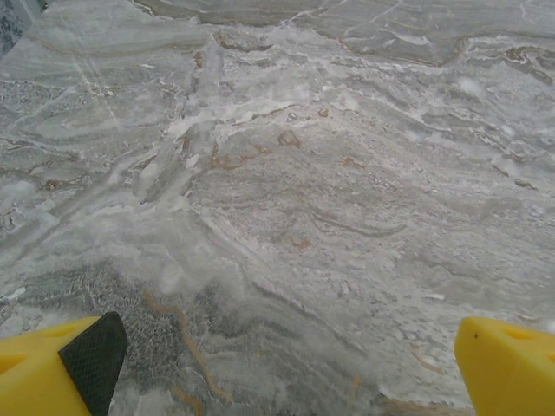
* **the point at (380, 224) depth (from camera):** 180 millimeters
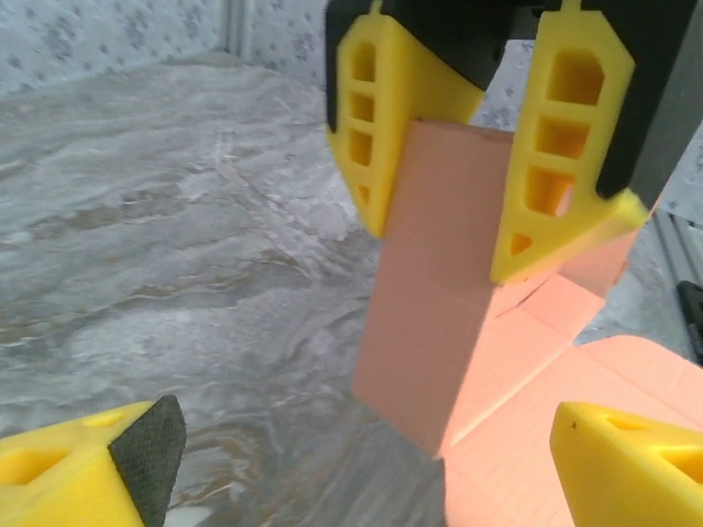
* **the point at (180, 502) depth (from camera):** 202 millimeters
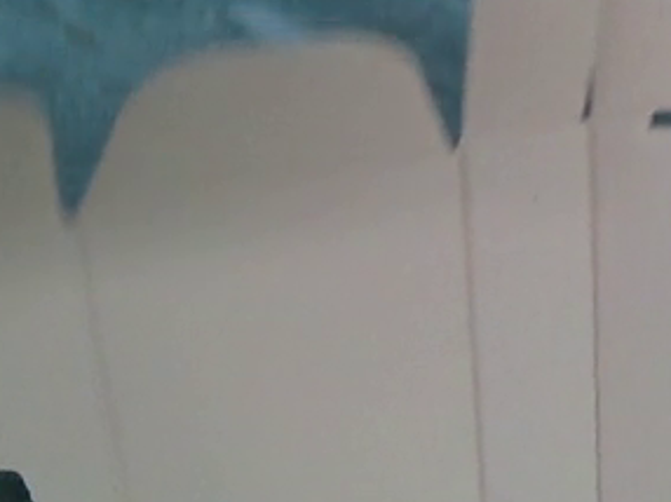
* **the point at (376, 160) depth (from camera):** 251 millimeters
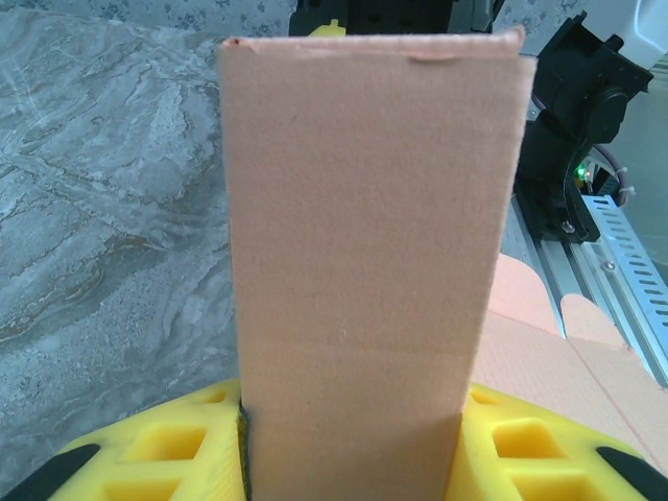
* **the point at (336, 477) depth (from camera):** 76 millimeters
